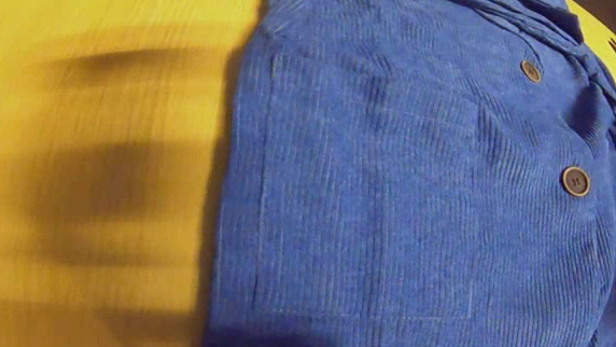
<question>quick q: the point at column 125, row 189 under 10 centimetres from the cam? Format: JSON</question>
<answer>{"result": false}</answer>
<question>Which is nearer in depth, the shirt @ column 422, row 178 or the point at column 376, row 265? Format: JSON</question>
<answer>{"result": "point at column 376, row 265"}</answer>
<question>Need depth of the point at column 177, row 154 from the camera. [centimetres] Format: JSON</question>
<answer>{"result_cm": 16.5}</answer>
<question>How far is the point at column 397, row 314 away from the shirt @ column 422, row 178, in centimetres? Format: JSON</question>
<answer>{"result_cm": 8.2}</answer>
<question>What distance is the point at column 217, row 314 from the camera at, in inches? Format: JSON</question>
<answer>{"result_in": 5.4}</answer>
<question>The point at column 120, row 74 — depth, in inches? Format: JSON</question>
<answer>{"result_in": 7.0}</answer>
